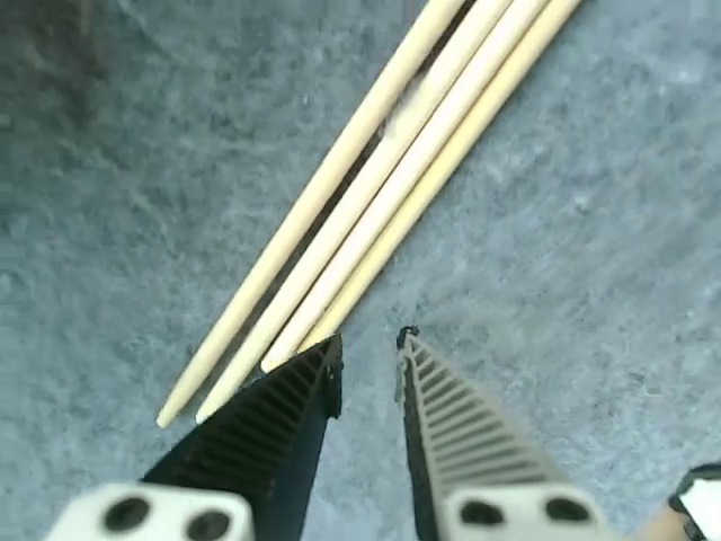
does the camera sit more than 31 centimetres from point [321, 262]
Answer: no
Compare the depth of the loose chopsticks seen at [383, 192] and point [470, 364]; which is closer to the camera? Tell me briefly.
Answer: The loose chopsticks seen at [383, 192] is nearer the lens.
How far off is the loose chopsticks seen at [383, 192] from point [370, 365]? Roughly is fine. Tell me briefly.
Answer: It's about 5 centimetres.
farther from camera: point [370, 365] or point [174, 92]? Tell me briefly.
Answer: The farther one is point [370, 365].
